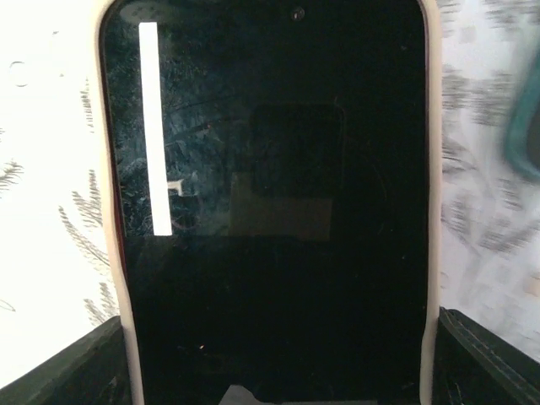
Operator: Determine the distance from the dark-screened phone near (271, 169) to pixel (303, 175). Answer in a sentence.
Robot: That's roughly 0.7 cm.
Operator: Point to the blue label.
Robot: I don't see the blue label anywhere in the frame.
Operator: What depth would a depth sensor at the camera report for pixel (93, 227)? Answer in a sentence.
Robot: Pixel (93, 227) sits about 10.5 cm away.
